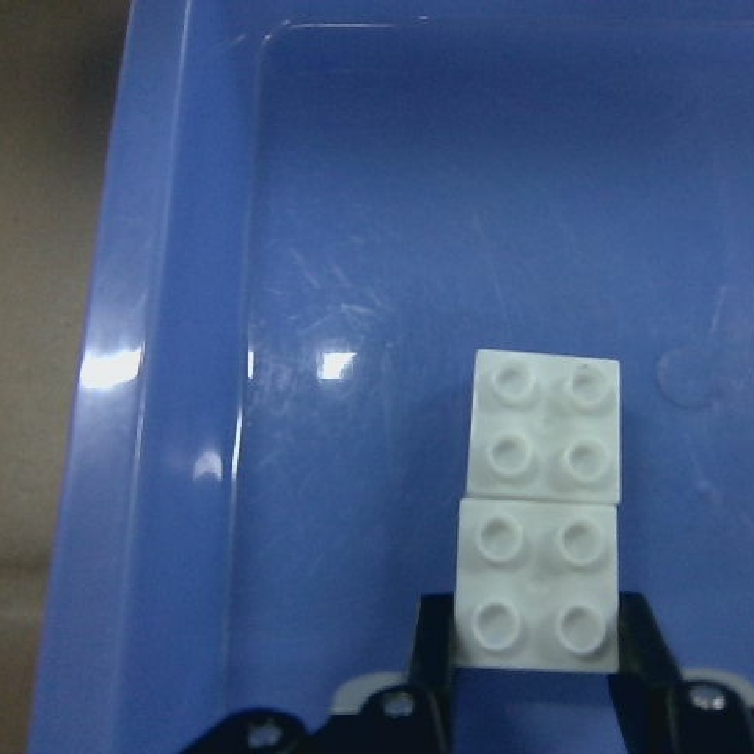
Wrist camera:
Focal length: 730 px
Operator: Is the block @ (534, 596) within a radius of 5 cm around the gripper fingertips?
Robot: yes
